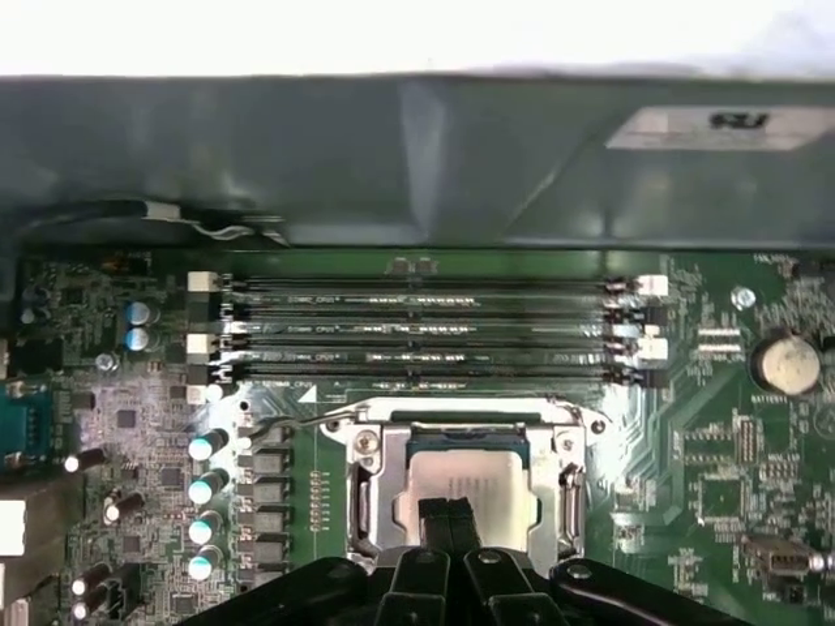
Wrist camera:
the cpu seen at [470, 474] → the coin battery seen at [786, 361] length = 116 millimeters
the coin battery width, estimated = 23 millimeters
